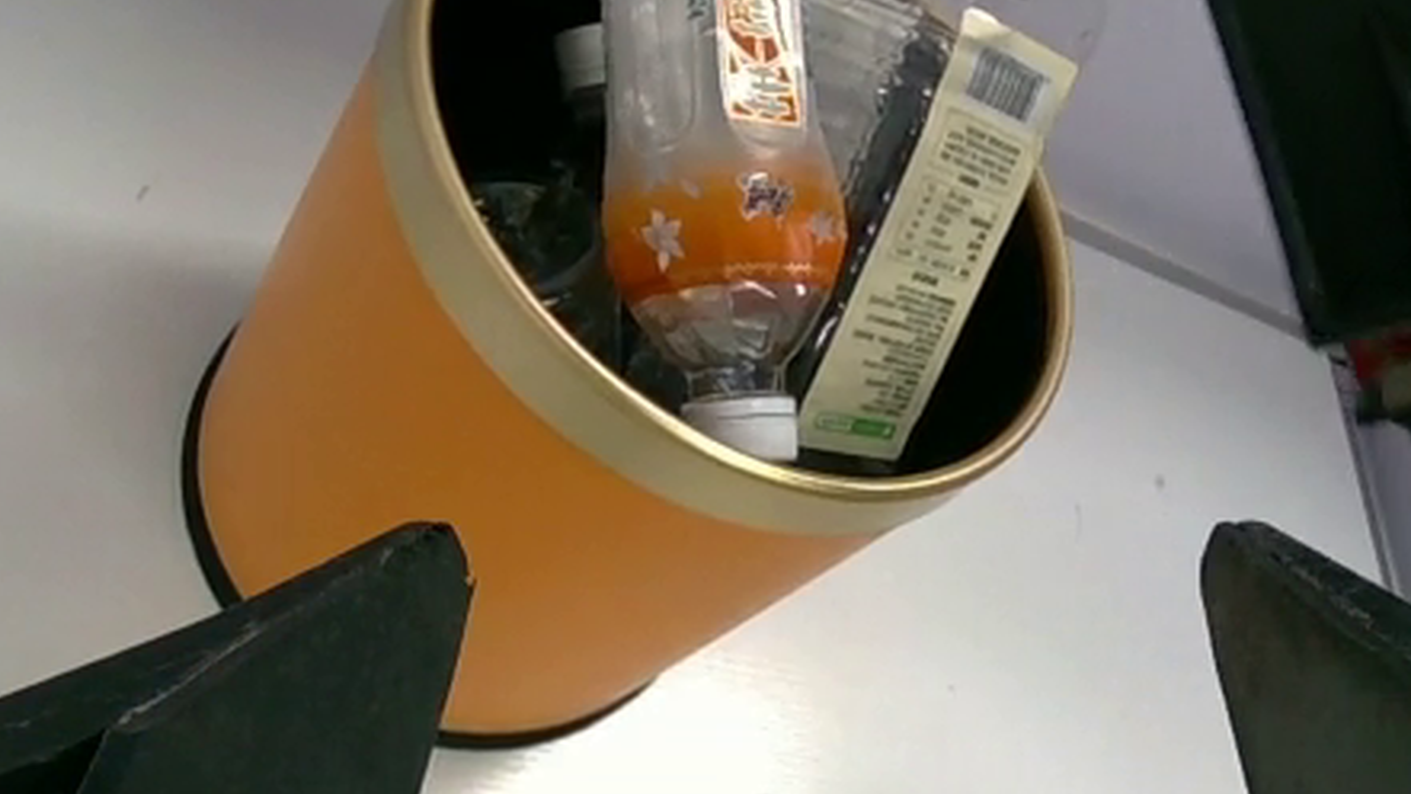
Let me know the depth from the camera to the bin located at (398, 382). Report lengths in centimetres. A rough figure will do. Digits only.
33
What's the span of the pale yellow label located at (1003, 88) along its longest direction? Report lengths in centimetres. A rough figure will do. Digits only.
14
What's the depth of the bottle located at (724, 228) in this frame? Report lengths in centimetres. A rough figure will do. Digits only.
31
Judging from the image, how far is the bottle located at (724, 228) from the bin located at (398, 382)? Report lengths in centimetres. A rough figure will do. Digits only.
10
